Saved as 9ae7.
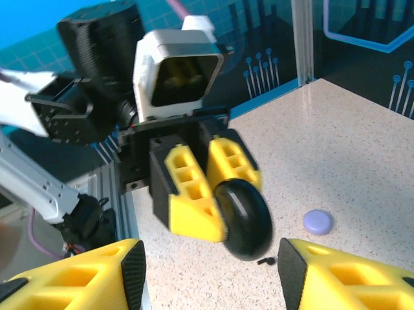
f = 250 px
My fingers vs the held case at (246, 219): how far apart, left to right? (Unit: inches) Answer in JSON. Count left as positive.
{"left_in": -0.7}
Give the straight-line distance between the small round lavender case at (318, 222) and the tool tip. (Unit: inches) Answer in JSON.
{"estimate_in": 16.9}
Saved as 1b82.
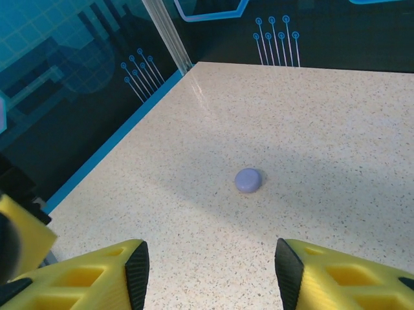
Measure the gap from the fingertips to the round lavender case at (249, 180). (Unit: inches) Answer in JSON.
{"estimate_in": 14.8}
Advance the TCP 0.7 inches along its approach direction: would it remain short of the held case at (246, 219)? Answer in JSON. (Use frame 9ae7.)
{"estimate": true}
